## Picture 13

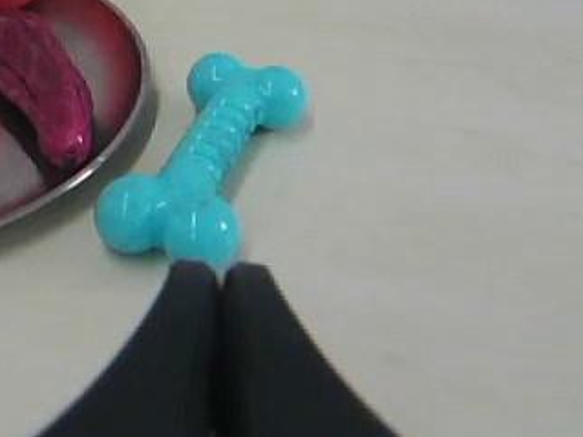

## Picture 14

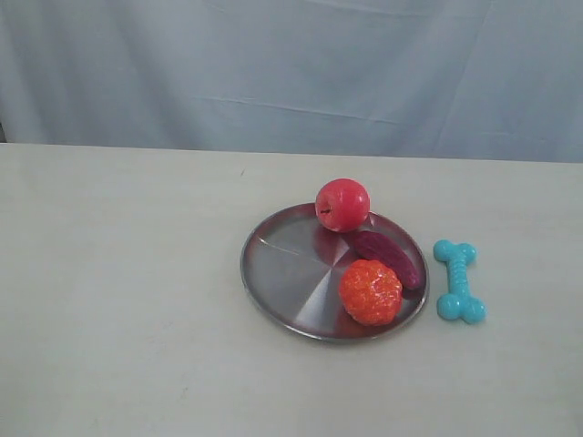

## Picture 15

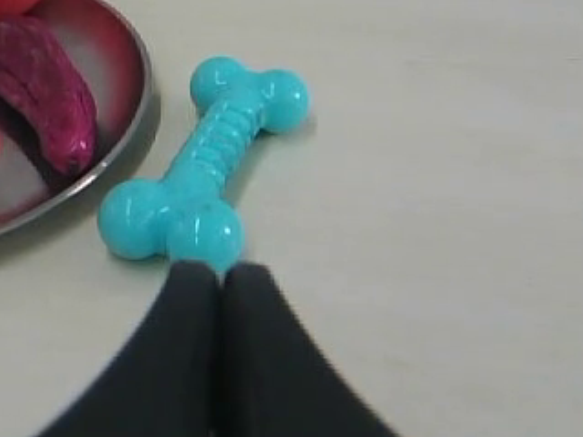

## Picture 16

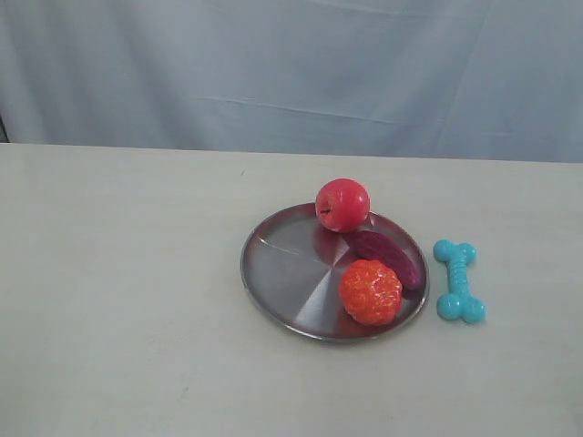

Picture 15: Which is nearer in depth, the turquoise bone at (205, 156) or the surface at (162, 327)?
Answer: The surface at (162, 327)
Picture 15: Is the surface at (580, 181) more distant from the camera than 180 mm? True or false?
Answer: True
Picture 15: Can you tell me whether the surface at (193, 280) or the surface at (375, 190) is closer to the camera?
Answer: The surface at (193, 280)
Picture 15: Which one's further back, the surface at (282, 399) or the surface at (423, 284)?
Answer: The surface at (423, 284)
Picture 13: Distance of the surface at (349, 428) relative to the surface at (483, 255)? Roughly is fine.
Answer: 321 mm
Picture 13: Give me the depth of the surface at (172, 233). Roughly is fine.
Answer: 350 mm
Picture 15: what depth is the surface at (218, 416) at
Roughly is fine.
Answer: 105 mm
